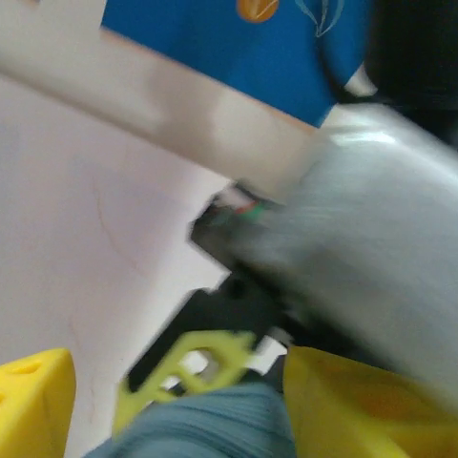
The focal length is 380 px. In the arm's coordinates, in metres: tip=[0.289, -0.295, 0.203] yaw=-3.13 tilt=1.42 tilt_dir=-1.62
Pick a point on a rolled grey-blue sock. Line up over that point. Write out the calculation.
Rolled grey-blue sock: at (201, 425)
Going straight down, the gripper lands at: (155, 406)
Offset right in the image ≈ 0.007 m
Offset up in the image ≈ -0.012 m
Image right, in the arm's axes = (cos(yaw), sin(yaw)) = (cos(-3.13), sin(-3.13)) = (-1.000, -0.012)
Image up, in the arm's axes = (-sin(yaw), cos(yaw)) = (0.012, -1.000)
Move = offset right * image right + offset up * image up = 0.007 * (-1.000, -0.012) + (-0.012) * (0.012, -1.000) = (-0.007, 0.012) m
Goal = tip + move = (0.289, -0.295) + (-0.007, 0.012) = (0.282, -0.283) m
Distance to move = sqrt((-0.007)^2 + 0.012^2) = 0.014 m
Lined up before the move (within 0.02 m)? 0.014 < 0.02, so yes
